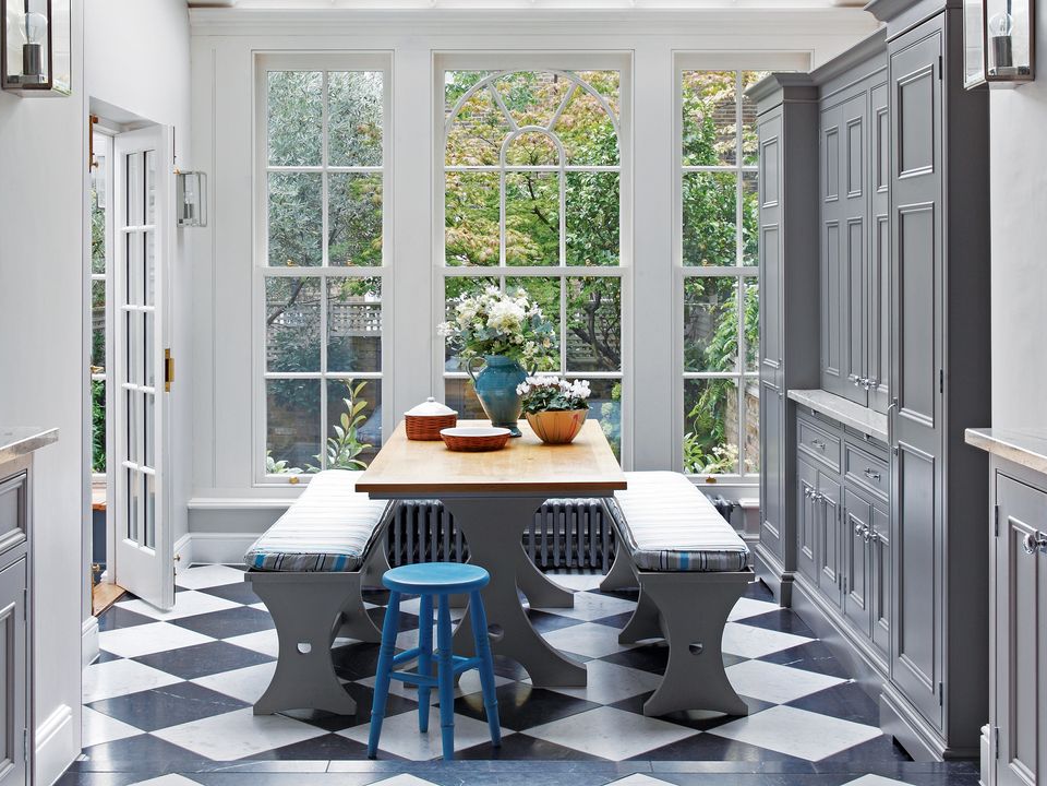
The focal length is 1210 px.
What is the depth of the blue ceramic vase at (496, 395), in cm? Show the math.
Edges: (512, 359), (512, 436)
Actual size ≈ 31.5 cm
Size in pixels = 436 − 359 = 77 px
Depth = focal length × actual size / size in pixels = 1210 × 31.5 / 77 = 495.0 cm
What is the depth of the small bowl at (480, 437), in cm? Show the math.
Edges: (441, 437), (512, 437)
Actual size ≈ 27.3 cm
Size in pixels = 512 − 441 = 71 px
Depth = focal length × actual size / size in pixels = 1210 × 27.3 / 71 = 465.3 cm
